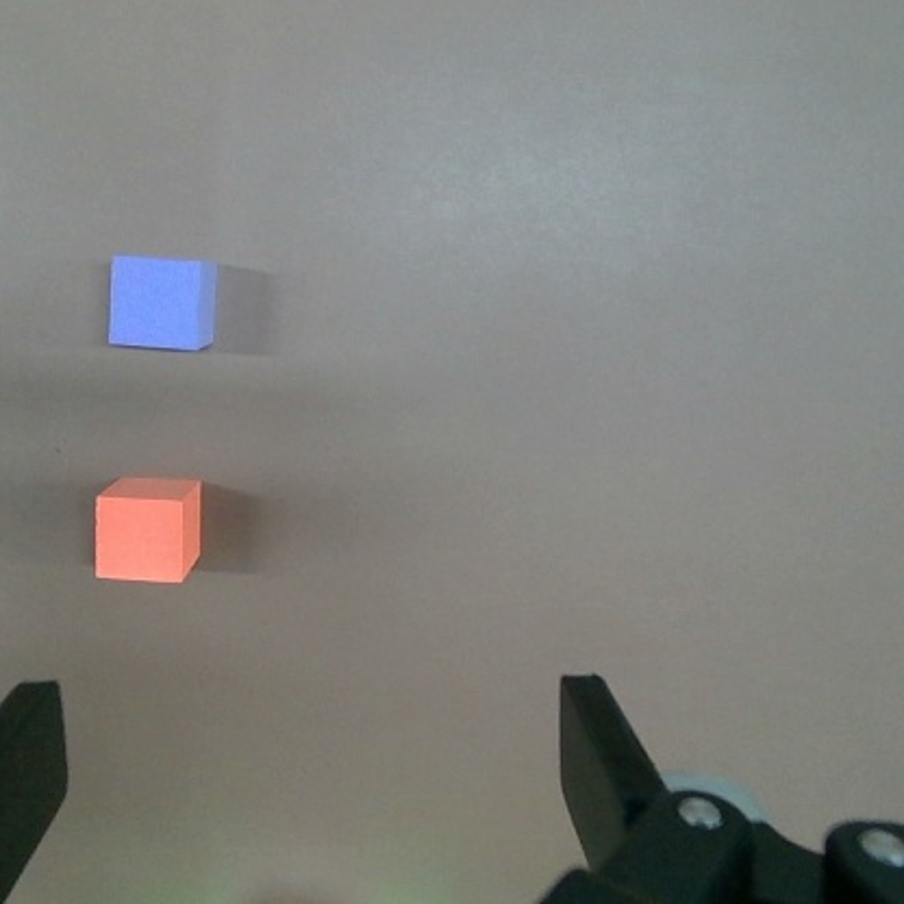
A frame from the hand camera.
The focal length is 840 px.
Q: The blue block at (161, 296) width?
A: 2.7 inches
Q: What's the distance to the blue block at (161, 296) from the camera position?
A: 22.2 inches
